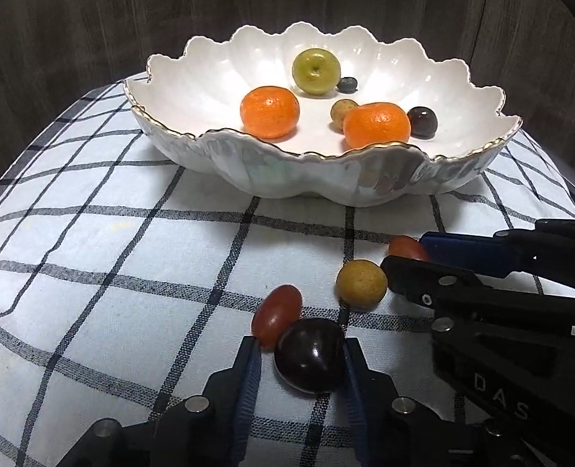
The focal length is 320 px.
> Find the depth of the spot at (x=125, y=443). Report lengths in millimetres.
It's roughly 61 millimetres from the lens.
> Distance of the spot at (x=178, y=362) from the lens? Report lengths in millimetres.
120 millimetres, roughly.
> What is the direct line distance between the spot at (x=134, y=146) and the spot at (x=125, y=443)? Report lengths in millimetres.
Approximately 240 millimetres.
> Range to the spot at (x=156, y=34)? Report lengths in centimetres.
Approximately 46.1 centimetres.
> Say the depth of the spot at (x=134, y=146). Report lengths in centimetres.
The camera is 24.1 centimetres from the spot at (x=134, y=146).
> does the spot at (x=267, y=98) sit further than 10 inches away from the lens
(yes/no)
No.
